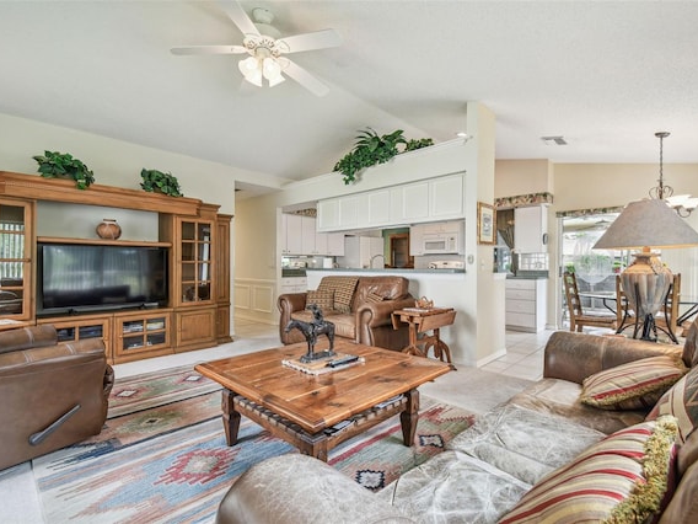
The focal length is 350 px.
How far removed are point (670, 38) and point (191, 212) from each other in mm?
4801

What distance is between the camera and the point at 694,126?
12.3 feet

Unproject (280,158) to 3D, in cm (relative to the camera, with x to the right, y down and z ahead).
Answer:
(-113, -171, 564)

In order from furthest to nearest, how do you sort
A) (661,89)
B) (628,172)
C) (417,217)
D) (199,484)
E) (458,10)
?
(628,172) → (417,217) → (661,89) → (458,10) → (199,484)

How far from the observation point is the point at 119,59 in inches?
131

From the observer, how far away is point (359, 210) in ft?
16.7

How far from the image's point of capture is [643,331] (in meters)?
2.17

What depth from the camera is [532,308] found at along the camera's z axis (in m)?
5.81

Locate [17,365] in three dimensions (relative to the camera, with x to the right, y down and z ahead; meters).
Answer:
(-1.72, 0.54, 1.74)

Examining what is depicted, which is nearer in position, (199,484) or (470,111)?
(199,484)

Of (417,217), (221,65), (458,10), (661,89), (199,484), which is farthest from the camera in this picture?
(417,217)

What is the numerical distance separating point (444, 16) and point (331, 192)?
3.16 meters

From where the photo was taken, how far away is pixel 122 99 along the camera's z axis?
3.79m

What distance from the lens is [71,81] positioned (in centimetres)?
344

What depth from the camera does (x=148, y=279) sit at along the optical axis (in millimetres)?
4243

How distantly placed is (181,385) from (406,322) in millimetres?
2302

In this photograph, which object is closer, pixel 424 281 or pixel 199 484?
pixel 199 484

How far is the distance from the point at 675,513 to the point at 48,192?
4.74 m

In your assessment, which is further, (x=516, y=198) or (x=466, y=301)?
(x=516, y=198)

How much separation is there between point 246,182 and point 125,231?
204cm

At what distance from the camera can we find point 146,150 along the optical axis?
4.64m

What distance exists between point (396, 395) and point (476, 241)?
250 cm

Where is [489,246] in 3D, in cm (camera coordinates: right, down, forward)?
(165, -18, 411)
